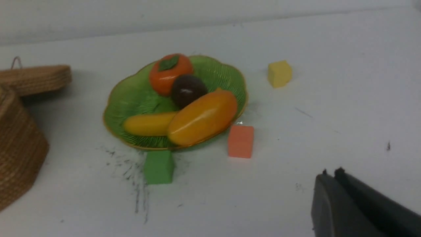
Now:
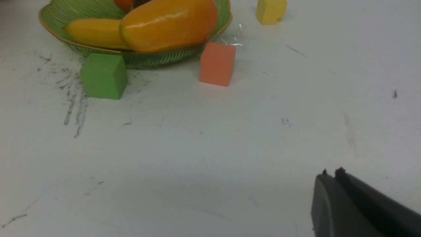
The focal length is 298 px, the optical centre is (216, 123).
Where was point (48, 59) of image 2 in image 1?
[113, 152]
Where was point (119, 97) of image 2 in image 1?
[170, 181]
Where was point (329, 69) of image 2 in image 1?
[333, 128]
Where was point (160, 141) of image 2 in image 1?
[206, 218]
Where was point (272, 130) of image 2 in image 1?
[290, 197]
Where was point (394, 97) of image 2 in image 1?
[387, 149]
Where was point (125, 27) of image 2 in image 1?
[171, 133]
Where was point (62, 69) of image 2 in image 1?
[125, 161]
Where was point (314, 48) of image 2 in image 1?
[319, 107]
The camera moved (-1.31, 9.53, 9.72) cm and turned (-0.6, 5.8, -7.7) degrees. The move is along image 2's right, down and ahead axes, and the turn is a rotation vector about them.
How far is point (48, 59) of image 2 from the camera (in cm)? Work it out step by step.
Same point in image 1: (113, 152)
Lens distortion: small
With the camera's turn undone = (113, 152) rotated by (0.6, -5.8, 7.7) degrees = (75, 133)
Shift in y = 133 - 59 = 74 px
Pixels from centre = 133 - 123 = 10 px
Depth = (focal length · move down - pixels from centre · move ahead) / shift = (298 · 9.53 - 10 · 9.72) / 74 = (2839.94 - 97.2) / 74 = 2742.74 / 74 = 37.1 cm
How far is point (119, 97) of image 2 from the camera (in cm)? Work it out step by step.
Same point in image 1: (170, 181)
Lens distortion: small
With the camera's turn undone = (170, 181) rotated by (0.6, -5.8, 7.7) degrees = (131, 170)
Shift in y = 170 - 97 = 73 px
Pixels from centre = 170 - 123 = 47 px
Depth = (focal length · move down - pixels from centre · move ahead) / shift = (298 · 9.53 - 47 · 9.72) / 73 = (2839.94 - 456.84) / 73 = 2383.1 / 73 = 32.6 cm
